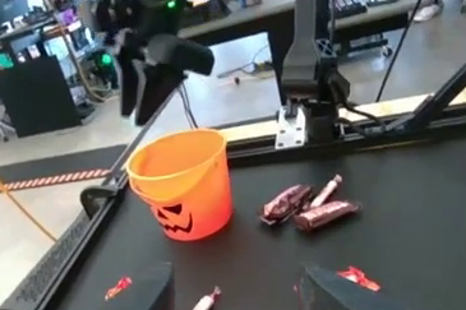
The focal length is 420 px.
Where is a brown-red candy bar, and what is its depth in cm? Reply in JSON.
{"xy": [319, 216], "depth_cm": 53.3}
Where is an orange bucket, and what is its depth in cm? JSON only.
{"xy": [201, 197], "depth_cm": 55.5}
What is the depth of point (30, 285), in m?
1.112
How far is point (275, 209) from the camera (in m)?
0.568
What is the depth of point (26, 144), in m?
4.230
